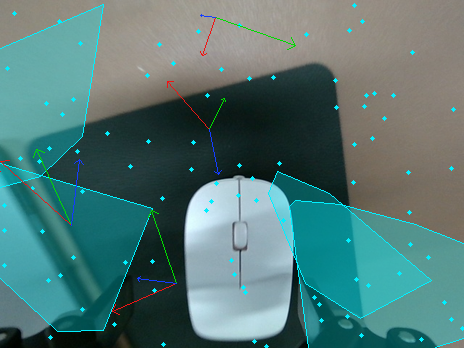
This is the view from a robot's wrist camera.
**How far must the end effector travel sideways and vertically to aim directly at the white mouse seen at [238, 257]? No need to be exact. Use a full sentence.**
The gripper is lined up with the white mouse seen at [238, 257] once it moves 1 cm to the right and 2 cm up.

